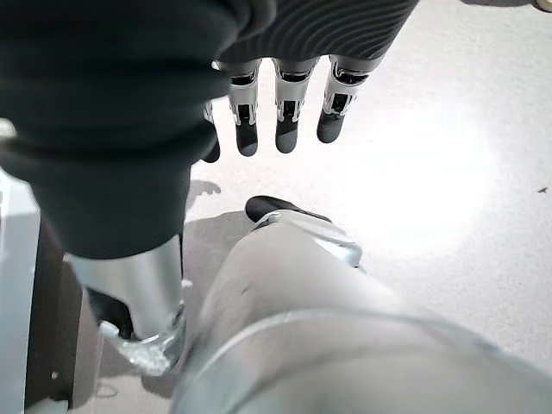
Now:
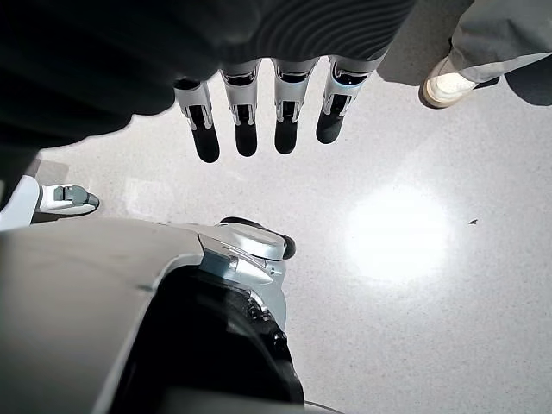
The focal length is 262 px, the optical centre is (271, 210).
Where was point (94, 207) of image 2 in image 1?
hidden
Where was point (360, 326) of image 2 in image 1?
[407, 307]
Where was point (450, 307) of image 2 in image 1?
[509, 285]
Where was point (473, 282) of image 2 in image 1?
[537, 258]
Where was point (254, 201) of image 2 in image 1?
[282, 177]
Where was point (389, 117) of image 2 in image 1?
[444, 65]
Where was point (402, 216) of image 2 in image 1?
[458, 187]
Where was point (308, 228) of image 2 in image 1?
[347, 205]
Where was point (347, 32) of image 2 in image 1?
on the gripper
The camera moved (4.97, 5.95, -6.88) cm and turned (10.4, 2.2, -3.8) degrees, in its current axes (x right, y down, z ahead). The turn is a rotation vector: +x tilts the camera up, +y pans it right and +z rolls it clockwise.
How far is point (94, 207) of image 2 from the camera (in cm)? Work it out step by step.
In image 1: hidden, so can't triangulate
Estimated depth ≈ 73.6 cm
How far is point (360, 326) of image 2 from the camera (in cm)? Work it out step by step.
In image 1: (407, 307)
Lens distortion: small
Without the rotation = (407, 307) rotated by (-10.4, -2.2, 3.8) degrees = (398, 373)
Parallax in y = 373 - 326 = 47 px
Pixels from centre = 373 - 210 = 163 px
Depth = (focal length * move down - pixels from centre * move ahead) / parallax = (262 * 5.95 - 163 * (-6.88)) / 47 = (1558.9 - (-1121.44)) / 47 = 2680.34 / 47 = 57.0 cm
